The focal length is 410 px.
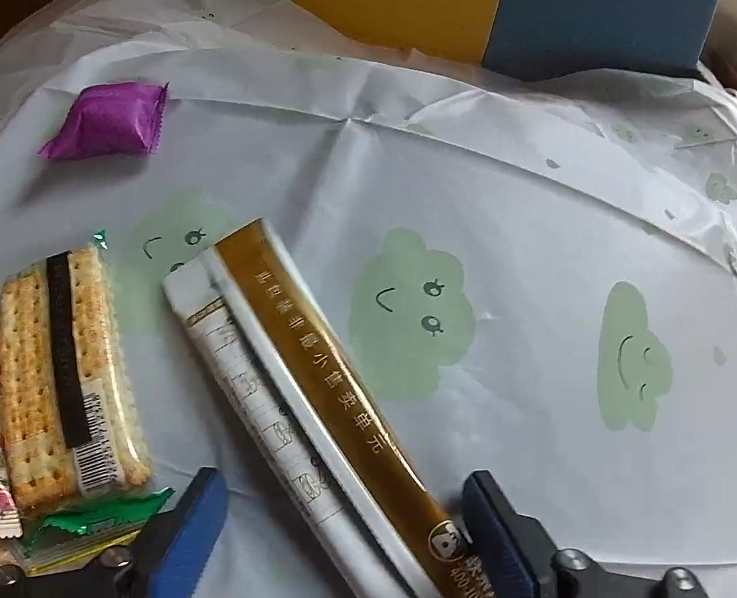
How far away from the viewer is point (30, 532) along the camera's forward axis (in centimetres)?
7.9

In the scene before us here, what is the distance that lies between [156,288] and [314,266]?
59 millimetres

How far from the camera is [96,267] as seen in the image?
122 mm

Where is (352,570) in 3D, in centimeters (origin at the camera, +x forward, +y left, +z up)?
(9.3, 0.4, -7.2)

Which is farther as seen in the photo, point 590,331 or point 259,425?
point 590,331

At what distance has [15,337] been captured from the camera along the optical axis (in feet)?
0.341

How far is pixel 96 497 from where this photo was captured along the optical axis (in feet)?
0.291

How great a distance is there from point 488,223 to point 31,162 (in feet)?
0.784

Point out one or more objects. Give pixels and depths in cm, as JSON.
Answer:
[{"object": "long gold-and-white packet", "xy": [313, 426], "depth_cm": 11.0}]

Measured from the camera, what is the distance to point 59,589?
49 mm

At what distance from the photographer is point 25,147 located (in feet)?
0.535

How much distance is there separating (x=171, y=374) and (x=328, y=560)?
77 mm

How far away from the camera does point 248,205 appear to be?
16.0cm

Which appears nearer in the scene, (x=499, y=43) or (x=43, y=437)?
(x=43, y=437)

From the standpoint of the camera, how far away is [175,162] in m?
0.169

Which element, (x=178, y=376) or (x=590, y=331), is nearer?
(x=178, y=376)

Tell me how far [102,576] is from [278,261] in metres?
0.109

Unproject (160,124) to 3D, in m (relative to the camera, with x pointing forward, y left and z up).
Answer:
(0.174, 0.100, 0.091)
